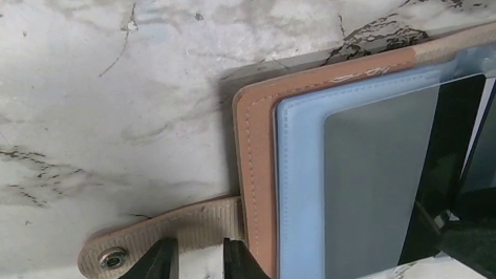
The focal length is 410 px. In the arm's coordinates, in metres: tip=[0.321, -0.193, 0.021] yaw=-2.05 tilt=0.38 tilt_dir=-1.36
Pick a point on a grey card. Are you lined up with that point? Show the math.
Grey card: at (379, 187)
Where the gripper would land: (197, 239)
Gap right in the picture ≈ 0.065 m
Gap up in the picture ≈ 0.019 m
Picture right, in the arm's axes = (cos(yaw), sin(yaw)) = (cos(-2.05), sin(-2.05)) = (-0.461, -0.887)
Picture up, in the arm's axes = (-sin(yaw), cos(yaw)) = (0.887, -0.461)
Move = gap right · picture right + gap up · picture up = 0.065 · (-0.461, -0.887) + 0.019 · (0.887, -0.461) = (-0.013, -0.066) m
Target = tip + move = (0.321, -0.193) + (-0.013, -0.066) = (0.308, -0.259) m
Length of the move = √((-0.013)² + (-0.066)²) = 0.067 m
Lined up (within 0.02 m)? 0.067 ≥ 0.02, so no
